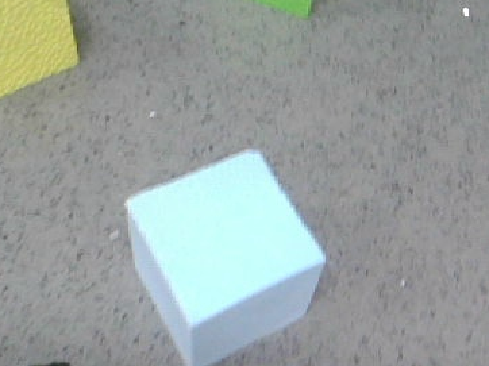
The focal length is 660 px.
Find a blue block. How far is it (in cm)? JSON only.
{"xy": [228, 259], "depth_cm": 25.5}
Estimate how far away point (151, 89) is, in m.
0.359
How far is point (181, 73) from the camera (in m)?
0.367
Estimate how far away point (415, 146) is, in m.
0.370
